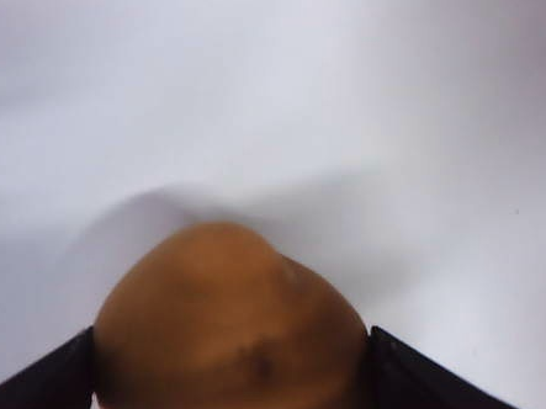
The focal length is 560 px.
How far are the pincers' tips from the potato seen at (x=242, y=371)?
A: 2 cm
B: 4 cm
A
